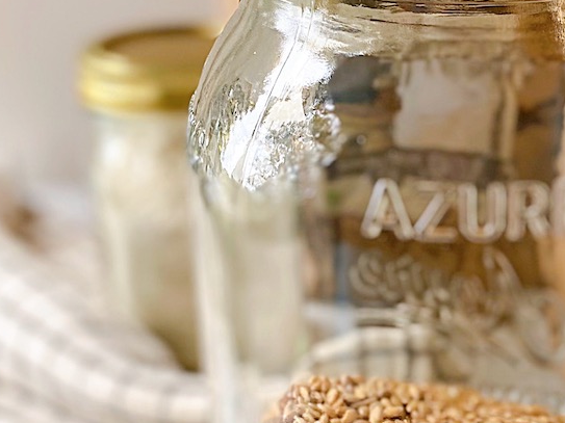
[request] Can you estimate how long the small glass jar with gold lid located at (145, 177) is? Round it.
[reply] 4 inches
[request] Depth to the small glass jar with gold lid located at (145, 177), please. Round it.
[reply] 27 inches
